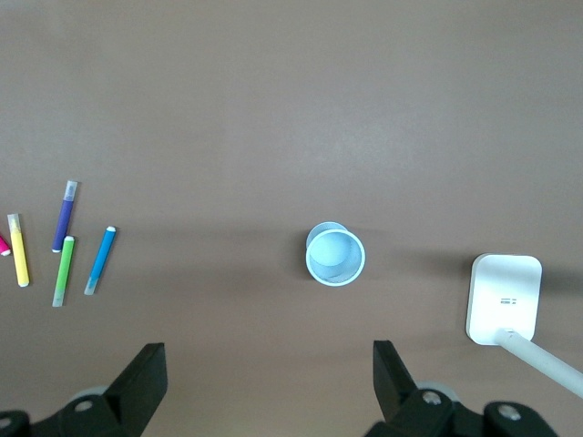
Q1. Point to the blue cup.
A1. 334,254

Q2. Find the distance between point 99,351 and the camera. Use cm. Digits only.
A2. 65.7

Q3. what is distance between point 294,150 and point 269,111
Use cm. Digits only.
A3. 8.0

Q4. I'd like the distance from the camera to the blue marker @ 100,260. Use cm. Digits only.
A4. 62.7

